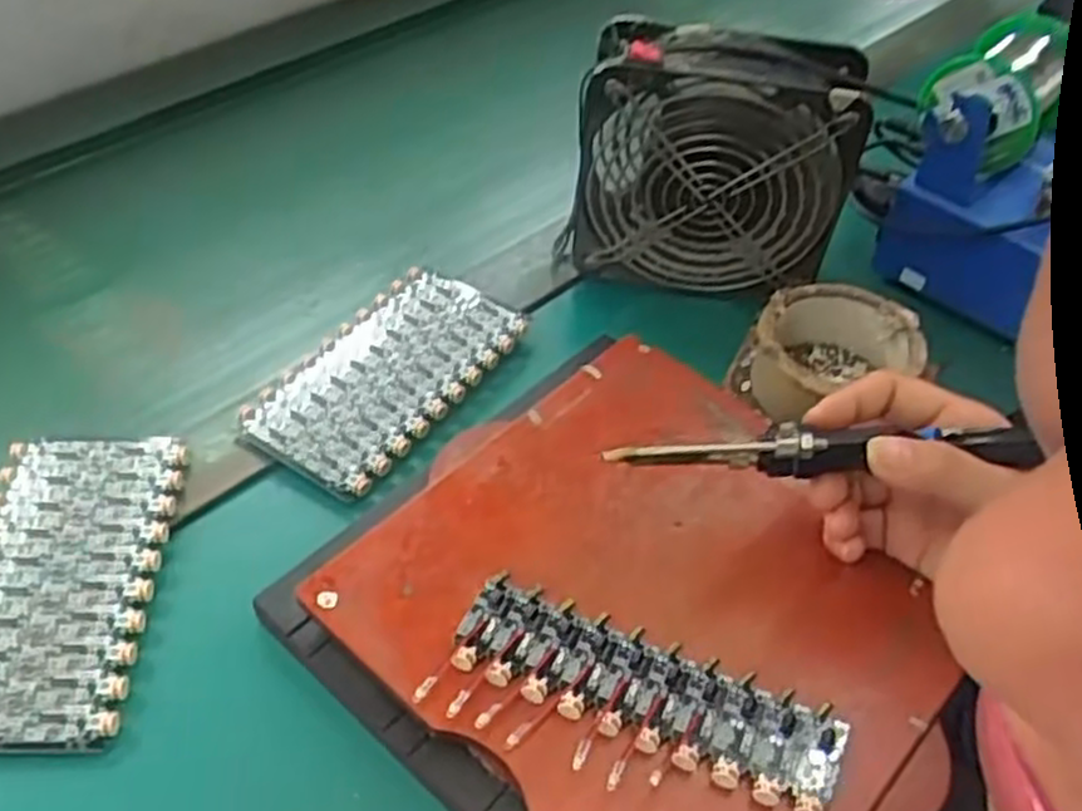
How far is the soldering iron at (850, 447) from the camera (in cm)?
39.5
